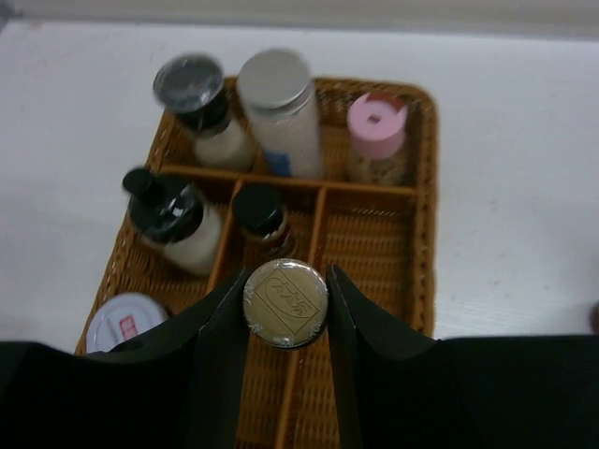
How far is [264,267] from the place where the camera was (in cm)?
12.2

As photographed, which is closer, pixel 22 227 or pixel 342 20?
pixel 22 227

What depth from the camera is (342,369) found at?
9.7 cm

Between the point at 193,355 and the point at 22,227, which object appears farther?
the point at 22,227

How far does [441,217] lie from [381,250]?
75mm

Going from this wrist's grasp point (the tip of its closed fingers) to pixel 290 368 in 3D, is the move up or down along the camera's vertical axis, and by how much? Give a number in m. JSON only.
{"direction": "down", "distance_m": 0.091}

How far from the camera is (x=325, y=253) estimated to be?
378 millimetres

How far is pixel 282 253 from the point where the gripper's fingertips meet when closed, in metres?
0.20

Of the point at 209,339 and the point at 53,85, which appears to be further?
the point at 53,85

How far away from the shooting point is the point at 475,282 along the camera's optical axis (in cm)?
35.7

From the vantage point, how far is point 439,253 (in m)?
0.37

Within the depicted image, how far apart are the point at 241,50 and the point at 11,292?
419 mm

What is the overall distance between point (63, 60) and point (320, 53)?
0.40 m

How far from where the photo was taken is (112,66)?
0.53 m

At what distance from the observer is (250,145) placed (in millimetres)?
413

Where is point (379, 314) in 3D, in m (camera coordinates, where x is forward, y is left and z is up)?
(0.092, -0.020, -0.022)

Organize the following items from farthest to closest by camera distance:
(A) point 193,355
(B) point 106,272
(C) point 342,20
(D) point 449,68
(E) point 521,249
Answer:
(C) point 342,20, (D) point 449,68, (E) point 521,249, (B) point 106,272, (A) point 193,355

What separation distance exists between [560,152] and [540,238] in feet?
0.36

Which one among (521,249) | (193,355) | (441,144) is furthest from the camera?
(441,144)

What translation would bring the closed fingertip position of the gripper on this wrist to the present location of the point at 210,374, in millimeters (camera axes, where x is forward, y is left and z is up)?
(-68, 15, -13)

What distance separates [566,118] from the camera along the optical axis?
0.41 metres

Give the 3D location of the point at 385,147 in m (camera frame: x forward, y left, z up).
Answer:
(0.308, -0.070, 0.067)

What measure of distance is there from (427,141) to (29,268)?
0.46 m

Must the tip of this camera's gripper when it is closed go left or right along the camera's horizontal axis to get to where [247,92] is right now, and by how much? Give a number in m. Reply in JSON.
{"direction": "left", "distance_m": 0.036}

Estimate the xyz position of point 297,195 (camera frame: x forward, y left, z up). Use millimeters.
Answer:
(370, 4, 33)

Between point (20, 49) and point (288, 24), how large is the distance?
431 millimetres

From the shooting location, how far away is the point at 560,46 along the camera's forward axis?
0.46 metres
